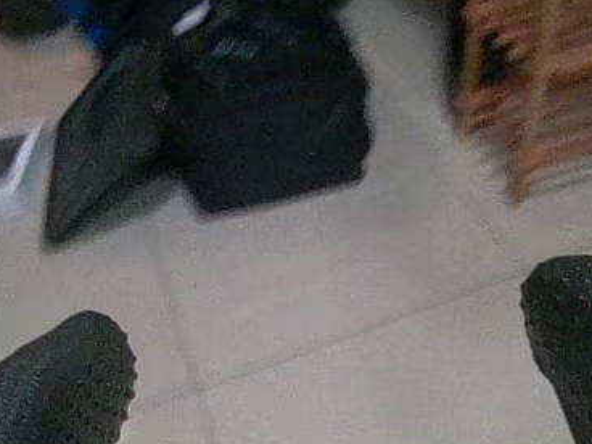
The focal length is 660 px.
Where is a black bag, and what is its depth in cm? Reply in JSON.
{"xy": [264, 116], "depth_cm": 97.9}
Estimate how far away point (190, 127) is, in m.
0.967
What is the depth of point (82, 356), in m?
0.081
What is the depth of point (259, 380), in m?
0.903
